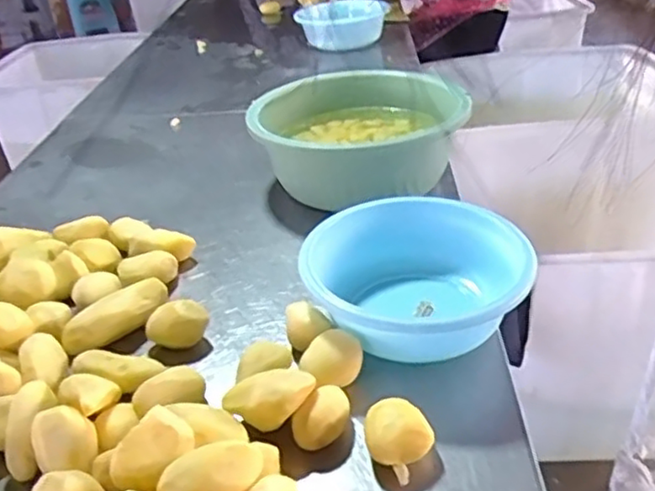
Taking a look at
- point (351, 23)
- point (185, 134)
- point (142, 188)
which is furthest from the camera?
point (351, 23)

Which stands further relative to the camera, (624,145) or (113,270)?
(624,145)

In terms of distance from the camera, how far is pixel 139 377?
2.514 ft

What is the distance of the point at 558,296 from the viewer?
135.1 centimetres

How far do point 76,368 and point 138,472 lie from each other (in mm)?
242

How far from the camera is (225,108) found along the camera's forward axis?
5.336ft

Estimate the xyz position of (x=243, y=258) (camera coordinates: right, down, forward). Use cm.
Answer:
(-13.0, 2.0, 103.6)

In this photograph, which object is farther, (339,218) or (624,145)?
(624,145)

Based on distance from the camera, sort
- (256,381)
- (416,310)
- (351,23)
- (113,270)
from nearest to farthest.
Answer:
(256,381), (416,310), (113,270), (351,23)

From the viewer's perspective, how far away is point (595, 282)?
52.91 inches

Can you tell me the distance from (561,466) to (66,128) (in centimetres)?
145.1

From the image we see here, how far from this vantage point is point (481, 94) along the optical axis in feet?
8.810

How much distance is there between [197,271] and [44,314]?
0.226 metres

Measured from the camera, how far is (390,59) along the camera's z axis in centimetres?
207.2

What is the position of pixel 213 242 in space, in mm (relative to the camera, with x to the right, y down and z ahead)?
(-186, -5, 1094)

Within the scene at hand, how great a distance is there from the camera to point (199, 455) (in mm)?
597

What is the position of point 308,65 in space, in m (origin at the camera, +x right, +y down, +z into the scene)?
(-0.055, -0.509, 1.896)

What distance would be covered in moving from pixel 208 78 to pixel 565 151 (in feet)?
3.458

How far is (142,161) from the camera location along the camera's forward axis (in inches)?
54.47

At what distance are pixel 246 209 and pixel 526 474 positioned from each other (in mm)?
703

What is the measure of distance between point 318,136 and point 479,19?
4.611ft

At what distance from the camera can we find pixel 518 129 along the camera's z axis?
1.927 meters

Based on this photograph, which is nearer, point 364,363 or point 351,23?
point 364,363
